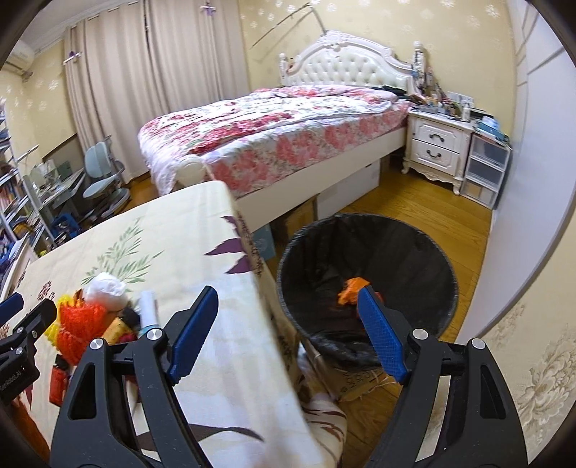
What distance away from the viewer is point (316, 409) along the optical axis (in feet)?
1.608

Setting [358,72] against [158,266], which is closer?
[158,266]

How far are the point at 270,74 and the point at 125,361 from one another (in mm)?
3502

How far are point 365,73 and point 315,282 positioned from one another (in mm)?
2210

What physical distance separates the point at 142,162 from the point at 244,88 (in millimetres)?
1795

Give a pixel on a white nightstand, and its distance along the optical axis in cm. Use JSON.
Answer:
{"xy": [436, 144], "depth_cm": 129.7}

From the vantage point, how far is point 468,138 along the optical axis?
107.4 cm

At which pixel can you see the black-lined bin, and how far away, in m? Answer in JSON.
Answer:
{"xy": [396, 264], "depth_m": 0.365}

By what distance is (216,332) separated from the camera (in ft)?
0.607

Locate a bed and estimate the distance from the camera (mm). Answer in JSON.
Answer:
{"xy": [274, 133], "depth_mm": 778}

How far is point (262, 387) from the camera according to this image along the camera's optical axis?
0.145 meters

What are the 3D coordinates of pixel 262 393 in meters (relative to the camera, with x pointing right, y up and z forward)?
(-0.021, -0.128, 0.142)

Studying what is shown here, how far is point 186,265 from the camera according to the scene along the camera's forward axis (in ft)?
0.829

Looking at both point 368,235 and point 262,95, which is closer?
point 368,235

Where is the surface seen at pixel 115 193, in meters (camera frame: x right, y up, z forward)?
(-2.038, 0.458, 1.990)

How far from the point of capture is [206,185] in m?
0.420

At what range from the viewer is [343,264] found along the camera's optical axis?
41.9 centimetres

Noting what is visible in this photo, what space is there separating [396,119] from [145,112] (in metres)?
2.732

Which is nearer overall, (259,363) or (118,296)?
(259,363)

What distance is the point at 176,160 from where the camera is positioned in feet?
2.069
